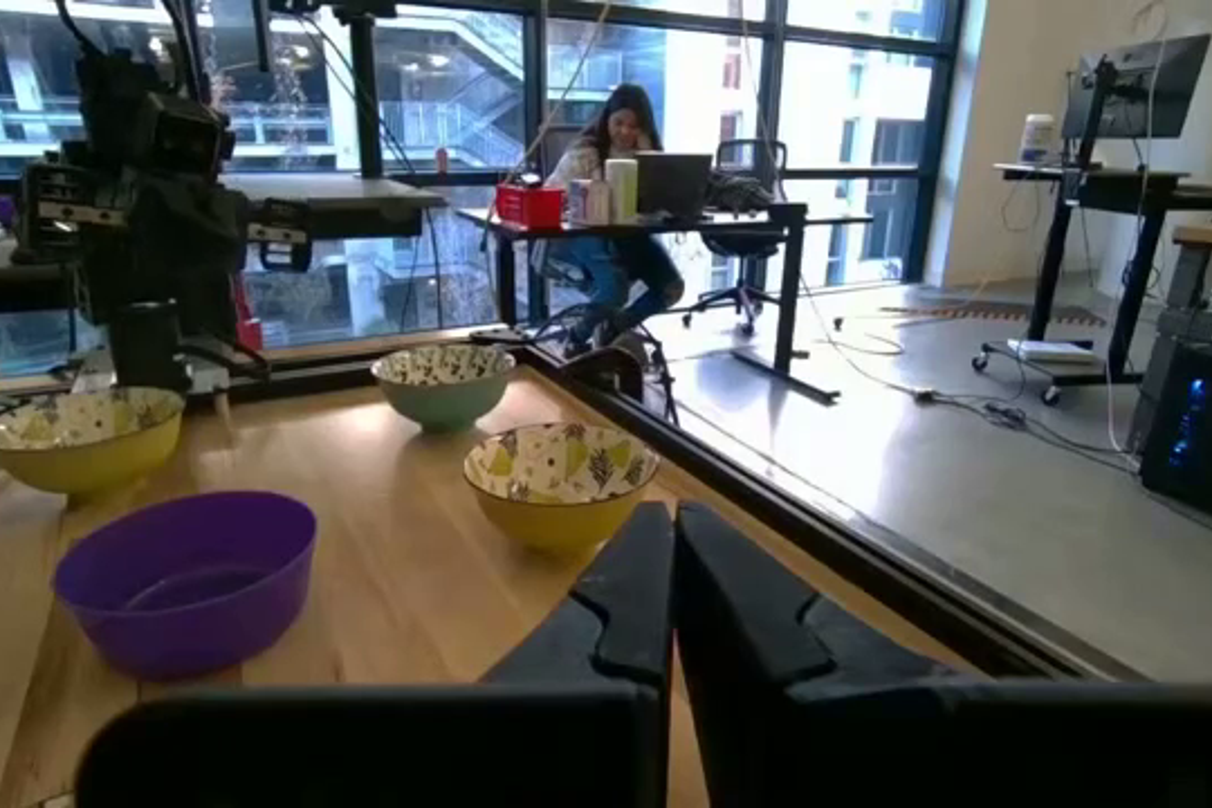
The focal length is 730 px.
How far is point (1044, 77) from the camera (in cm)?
466.3
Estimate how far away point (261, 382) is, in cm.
69.9
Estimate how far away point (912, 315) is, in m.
4.49
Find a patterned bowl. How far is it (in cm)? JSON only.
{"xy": [463, 389], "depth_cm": 60.1}
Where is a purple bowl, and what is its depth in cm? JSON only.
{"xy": [182, 582], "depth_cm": 40.7}
